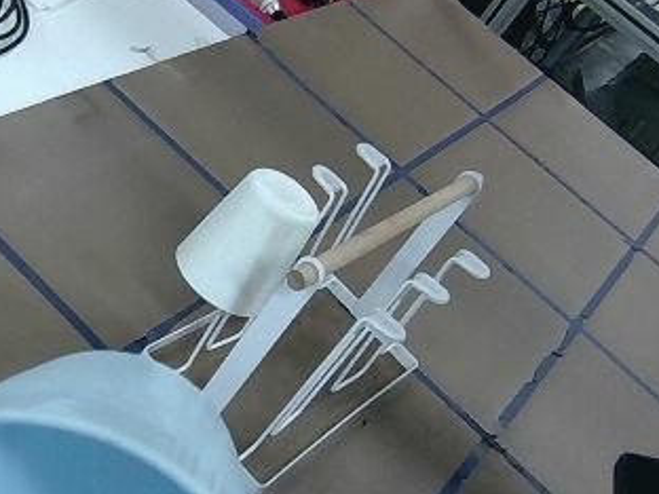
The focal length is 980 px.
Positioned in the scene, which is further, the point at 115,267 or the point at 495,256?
the point at 495,256

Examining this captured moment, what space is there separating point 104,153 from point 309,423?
0.297 m

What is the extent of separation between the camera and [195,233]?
2.210ft

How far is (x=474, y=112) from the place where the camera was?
1.250m

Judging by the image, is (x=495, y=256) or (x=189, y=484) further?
(x=495, y=256)

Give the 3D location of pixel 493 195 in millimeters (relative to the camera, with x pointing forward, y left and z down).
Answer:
(1137, -182, -58)

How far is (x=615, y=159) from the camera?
4.473 feet

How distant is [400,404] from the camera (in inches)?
32.30

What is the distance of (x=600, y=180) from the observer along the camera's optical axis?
1.301 metres

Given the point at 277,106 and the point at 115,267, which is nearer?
the point at 115,267

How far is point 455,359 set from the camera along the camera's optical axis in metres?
0.897

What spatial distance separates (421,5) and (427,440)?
76.9 centimetres

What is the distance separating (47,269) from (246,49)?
44.8 centimetres

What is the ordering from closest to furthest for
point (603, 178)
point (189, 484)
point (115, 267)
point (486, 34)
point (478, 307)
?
point (189, 484) → point (115, 267) → point (478, 307) → point (603, 178) → point (486, 34)

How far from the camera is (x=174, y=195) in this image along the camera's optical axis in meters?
0.852

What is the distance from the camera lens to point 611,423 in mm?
952

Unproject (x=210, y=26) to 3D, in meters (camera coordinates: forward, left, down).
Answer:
(1.226, 0.150, -0.277)

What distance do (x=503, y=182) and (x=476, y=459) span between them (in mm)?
434

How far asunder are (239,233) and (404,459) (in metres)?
0.249

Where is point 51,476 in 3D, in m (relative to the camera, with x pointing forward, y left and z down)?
(0.206, 0.060, 0.050)

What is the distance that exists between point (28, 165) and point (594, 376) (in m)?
0.576

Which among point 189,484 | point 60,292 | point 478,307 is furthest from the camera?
point 478,307

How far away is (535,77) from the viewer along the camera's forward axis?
1418mm
